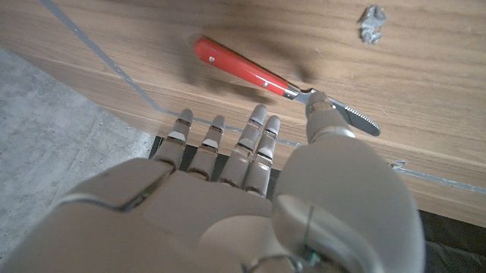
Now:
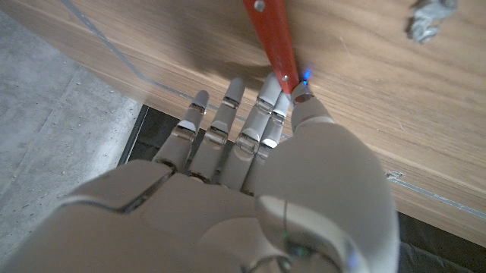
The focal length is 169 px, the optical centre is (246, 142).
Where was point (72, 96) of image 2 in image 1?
[96, 136]
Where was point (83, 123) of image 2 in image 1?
[105, 158]
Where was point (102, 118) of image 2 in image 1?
[121, 153]
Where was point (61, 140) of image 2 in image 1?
[88, 177]
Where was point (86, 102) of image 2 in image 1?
[107, 139]
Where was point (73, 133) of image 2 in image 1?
[98, 169]
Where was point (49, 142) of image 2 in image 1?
[79, 179]
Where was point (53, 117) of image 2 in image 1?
[81, 156]
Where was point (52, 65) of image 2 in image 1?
[78, 110]
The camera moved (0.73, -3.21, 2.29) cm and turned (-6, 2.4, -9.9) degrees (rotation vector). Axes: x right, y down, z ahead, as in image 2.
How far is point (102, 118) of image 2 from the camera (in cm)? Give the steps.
In image 1: (121, 153)
Lens distortion: small
With the camera's turn undone = (121, 153) rotated by (6, -2.4, 9.9) degrees = (111, 112)
Disparity in x = 111 - 102 = 9 px, too small to triangulate
Estimated depth ≈ 50.4 cm
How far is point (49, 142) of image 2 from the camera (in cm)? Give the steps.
In image 1: (79, 179)
Lens distortion: small
With the camera's turn undone = (79, 179) rotated by (6, -2.4, 9.9) degrees = (63, 131)
Disparity in x = 63 - 49 = 14 px
Pixels from centre = 63 - 246 = -183 px
Depth = (focal length * move right - pixels from centre * move ahead) / disparity = (169 * 0.73 - (-183) * 2.29) / 14 = (123.37 - (-419.07)) / 14 = 542.44 / 14 = 38.7 cm
